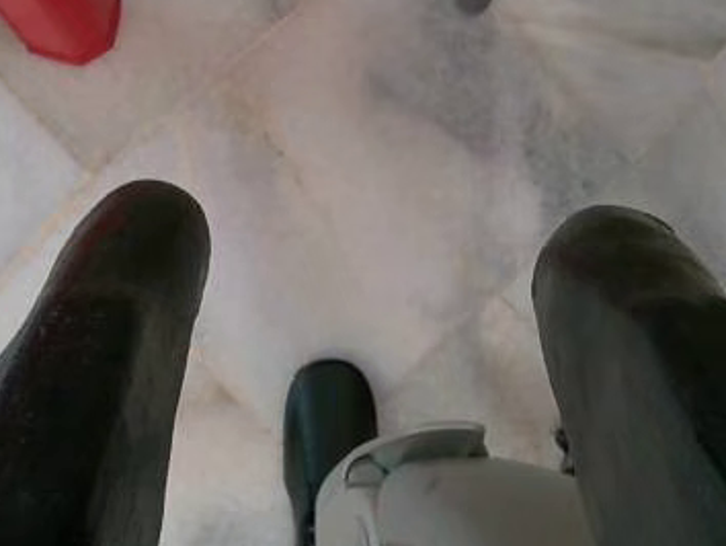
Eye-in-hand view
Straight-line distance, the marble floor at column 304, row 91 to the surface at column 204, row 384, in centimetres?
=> Close to 24.4 centimetres.
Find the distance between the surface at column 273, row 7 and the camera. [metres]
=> Roughly 0.659 metres from the viewpoint.
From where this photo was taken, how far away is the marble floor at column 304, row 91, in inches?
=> Maybe 26.0 inches.
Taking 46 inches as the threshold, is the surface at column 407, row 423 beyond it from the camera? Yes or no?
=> No
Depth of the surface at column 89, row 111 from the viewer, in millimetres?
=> Roughly 635 millimetres from the viewpoint.
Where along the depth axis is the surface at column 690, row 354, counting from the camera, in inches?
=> 2.9 inches, roughly.
